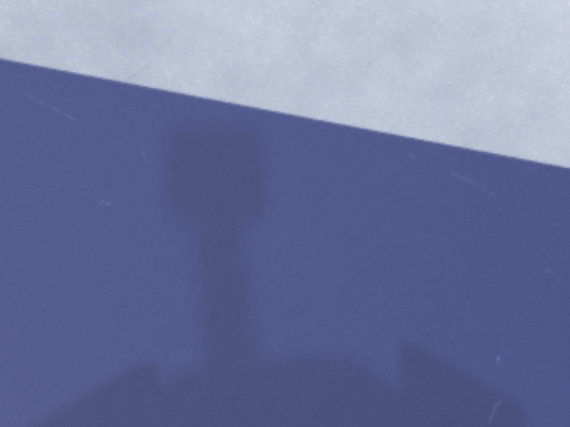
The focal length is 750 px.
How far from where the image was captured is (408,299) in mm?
244

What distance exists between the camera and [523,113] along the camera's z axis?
22.03 inches

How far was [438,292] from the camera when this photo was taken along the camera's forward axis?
0.820ft

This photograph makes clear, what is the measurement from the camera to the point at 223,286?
227 mm

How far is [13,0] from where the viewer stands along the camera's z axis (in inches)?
18.55

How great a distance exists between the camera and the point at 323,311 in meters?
0.232

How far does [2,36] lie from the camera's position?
0.490m

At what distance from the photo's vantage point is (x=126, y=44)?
0.499m

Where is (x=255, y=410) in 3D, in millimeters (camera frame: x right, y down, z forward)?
(-8, 54, 203)

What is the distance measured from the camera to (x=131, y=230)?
9.07 inches
